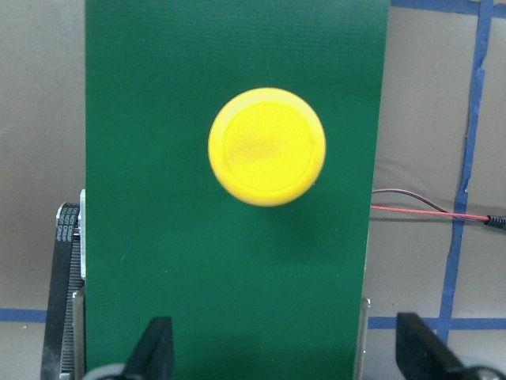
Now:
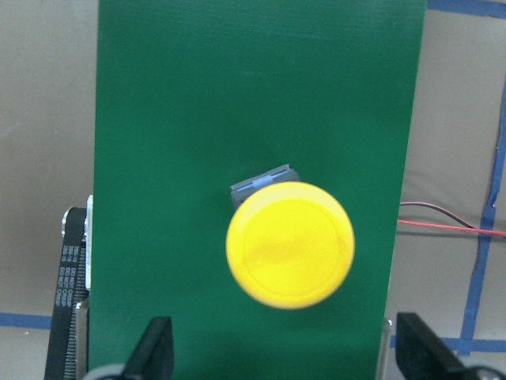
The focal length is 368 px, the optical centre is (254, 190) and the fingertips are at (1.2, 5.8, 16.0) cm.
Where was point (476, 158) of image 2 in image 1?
[447, 146]
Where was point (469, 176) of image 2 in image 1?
[441, 164]
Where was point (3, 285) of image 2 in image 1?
[0, 281]
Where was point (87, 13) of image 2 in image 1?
[74, 17]
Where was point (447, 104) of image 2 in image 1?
[417, 97]
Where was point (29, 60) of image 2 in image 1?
[20, 64]
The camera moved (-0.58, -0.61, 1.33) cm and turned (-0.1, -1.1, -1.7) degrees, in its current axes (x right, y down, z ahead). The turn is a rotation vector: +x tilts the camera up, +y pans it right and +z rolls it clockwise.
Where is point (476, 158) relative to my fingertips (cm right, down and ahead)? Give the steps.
Same point in image 1: (447, 146)
Lens distortion: small
With the camera's turn undone = (447, 146) rotated by (0.1, 1.1, 1.7) degrees = (457, 151)
Parallax in x = 457 - 476 = -19 px
Pixels from centre = 457 - 254 = 203 px
Depth = (focal length * move right - pixels from centre * move ahead) / parallax = (368 * (-0.58) - 203 * 1.33) / (-19) = (-213.44 - 269.99) / (-19) = -483.43 / (-19) = 25.4 cm
Right of the camera = (x - centre x) * depth / focal length = (476 - 254) * 25.4 / 368 = 15.3 cm
Down from the camera = (y - centre y) * depth / focal length = (158 - 190) * 25.4 / 368 = -2.2 cm
From the fingertips = (right, down, depth) - fingertips = (15.3, -2.2, 25.4) - (1.2, 5.8, 16.0) = (14.1, -8.0, 9.4) cm
Between the fingers? no
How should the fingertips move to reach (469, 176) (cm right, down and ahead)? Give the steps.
Same point in image 1: (441, 164)
Lens distortion: small
With the camera's turn undone = (441, 164) rotated by (0.1, 1.1, 1.7) degrees = (451, 169)
Parallax in x = 451 - 469 = -18 px
Pixels from centre = 451 - 254 = 197 px
Depth = (focal length * move right - pixels from centre * move ahead) / parallax = (368 * (-0.58) - 197 * 1.33) / (-18) = (-213.44 - 262.01) / (-18) = -475.45 / (-18) = 26.4 cm
Right of the camera = (x - centre x) * depth / focal length = (469 - 254) * 26.4 / 368 = 15.4 cm
Down from the camera = (y - centre y) * depth / focal length = (176 - 190) * 26.4 / 368 = -1.0 cm
From the fingertips = (right, down, depth) - fingertips = (15.4, -1.0, 26.4) - (1.2, 5.8, 16.0) = (14.2, -6.8, 10.4) cm
Between the fingers? no
